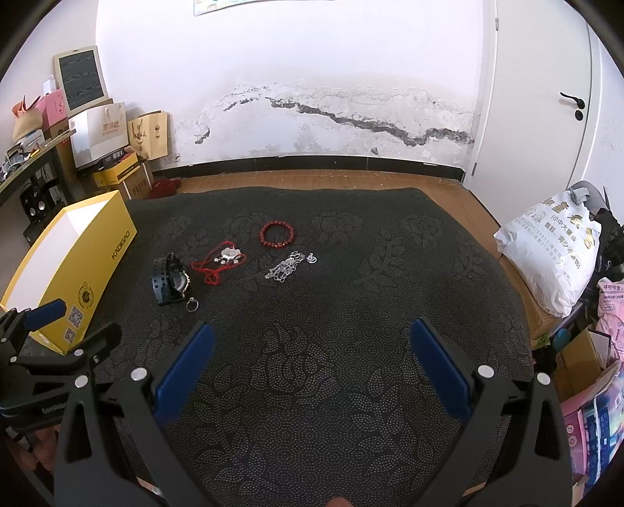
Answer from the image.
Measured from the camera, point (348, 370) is 23.2 cm away.
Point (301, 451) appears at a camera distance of 16.8 cm.
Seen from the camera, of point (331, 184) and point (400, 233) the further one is point (331, 184).
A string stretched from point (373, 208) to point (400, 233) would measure 8.5 cm.
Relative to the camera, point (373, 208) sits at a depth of 45.7 cm.
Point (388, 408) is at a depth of 19.8 cm.
